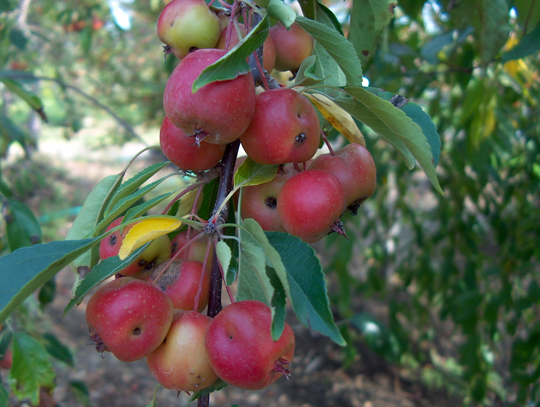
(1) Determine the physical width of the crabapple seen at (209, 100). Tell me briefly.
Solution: Just about 3.8 cm.
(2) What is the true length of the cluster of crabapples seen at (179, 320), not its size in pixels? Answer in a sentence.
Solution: That's around 9.7 cm.
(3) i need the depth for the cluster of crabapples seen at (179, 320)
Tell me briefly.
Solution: Roughly 25.9 cm.
